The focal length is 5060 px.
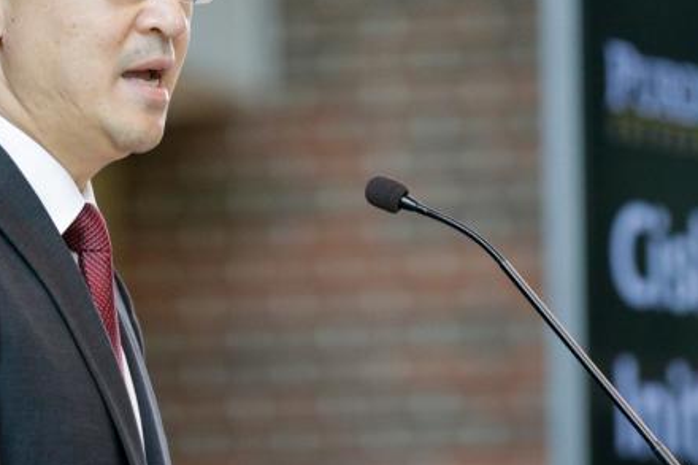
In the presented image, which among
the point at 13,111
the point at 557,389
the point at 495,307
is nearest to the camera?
the point at 13,111

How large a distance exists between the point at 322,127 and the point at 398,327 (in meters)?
0.65

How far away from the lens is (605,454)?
853 centimetres

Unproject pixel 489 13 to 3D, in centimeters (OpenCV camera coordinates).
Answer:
(39, -61, 1403)

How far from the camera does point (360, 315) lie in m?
14.1

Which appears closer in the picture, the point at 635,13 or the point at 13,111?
the point at 13,111

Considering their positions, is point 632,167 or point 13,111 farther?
point 632,167

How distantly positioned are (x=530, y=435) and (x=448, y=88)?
101 centimetres

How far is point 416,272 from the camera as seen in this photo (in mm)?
14039

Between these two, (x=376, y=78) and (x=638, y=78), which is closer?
(x=638, y=78)

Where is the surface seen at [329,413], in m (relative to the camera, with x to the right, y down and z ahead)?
(-0.06, 0.50, 14.08)

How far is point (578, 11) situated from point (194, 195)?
5849 millimetres

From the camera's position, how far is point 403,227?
14.1 metres

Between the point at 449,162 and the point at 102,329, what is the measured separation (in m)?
9.26

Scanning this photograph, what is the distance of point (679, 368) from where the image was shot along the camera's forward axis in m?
8.88

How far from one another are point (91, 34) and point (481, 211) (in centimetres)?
904

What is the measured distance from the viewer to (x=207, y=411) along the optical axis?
14.3 metres

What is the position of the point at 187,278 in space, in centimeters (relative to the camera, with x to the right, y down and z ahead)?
(-46, 13, 1446)

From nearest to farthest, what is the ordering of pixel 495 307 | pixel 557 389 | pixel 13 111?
1. pixel 13 111
2. pixel 557 389
3. pixel 495 307

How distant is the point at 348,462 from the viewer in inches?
552

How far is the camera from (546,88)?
8676mm

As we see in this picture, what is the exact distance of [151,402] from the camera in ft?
16.8

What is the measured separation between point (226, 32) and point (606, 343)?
5.58 metres
